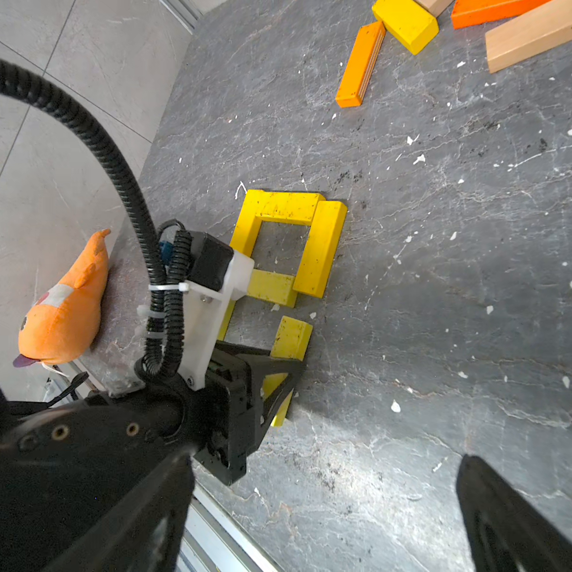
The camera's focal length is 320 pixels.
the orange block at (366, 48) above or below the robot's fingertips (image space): above
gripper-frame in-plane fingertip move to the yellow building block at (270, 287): 6.4 centimeters left and 6.3 centimeters down
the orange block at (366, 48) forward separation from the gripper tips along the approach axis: 35.9 centimeters
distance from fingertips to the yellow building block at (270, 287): 25.4 centimeters
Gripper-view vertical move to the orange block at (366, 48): up
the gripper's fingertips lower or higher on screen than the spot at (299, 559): higher
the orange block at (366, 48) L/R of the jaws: right
